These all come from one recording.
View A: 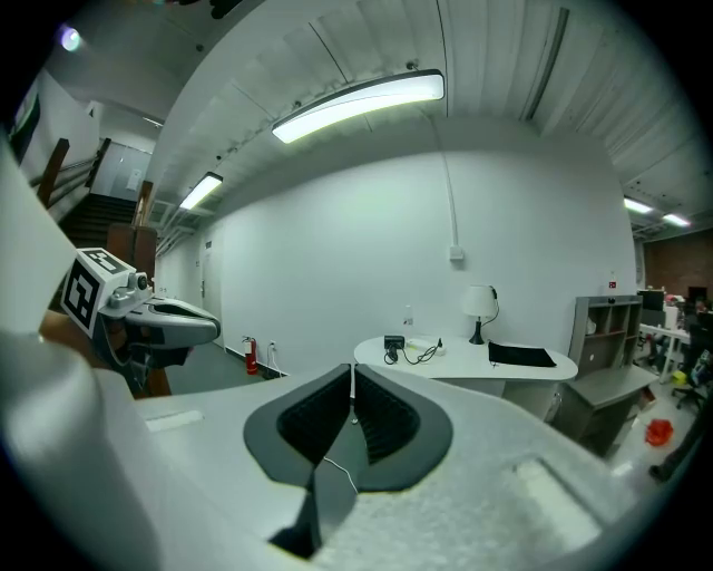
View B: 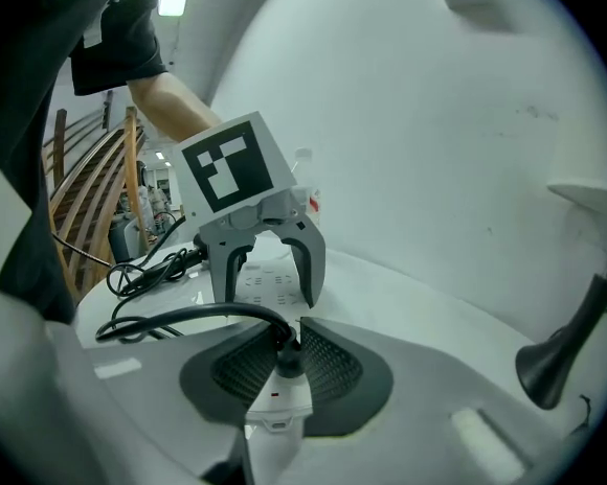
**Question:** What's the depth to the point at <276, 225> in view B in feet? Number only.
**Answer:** 0.5

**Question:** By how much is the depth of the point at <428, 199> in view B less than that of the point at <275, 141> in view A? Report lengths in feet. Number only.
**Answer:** 3.9

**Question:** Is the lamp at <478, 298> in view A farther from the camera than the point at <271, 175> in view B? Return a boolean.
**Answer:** true

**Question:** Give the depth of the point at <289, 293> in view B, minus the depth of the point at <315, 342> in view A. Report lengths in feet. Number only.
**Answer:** -4.2

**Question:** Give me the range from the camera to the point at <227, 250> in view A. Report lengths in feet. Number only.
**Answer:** 7.1

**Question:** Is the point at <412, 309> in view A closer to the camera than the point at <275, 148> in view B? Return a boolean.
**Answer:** false

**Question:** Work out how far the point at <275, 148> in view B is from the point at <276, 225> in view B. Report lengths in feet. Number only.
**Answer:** 0.2

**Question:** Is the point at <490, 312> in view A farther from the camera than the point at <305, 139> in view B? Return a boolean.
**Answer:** true

